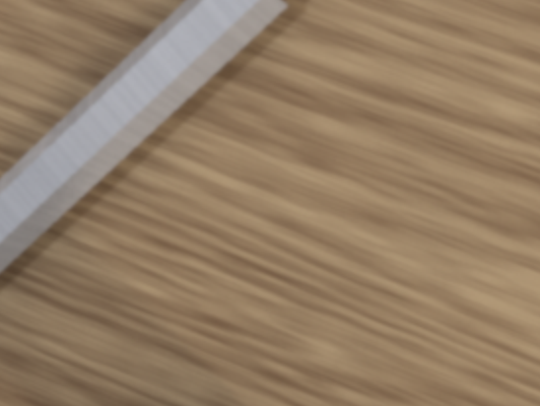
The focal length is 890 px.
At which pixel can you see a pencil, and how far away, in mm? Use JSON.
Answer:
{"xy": [50, 178], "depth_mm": 136}

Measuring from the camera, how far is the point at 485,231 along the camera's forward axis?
0.444 ft

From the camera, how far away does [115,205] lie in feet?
0.477

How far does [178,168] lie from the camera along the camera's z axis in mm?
142

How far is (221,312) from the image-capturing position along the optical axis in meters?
0.145

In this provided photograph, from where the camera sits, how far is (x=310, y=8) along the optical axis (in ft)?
0.442

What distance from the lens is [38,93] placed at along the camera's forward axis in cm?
14.5
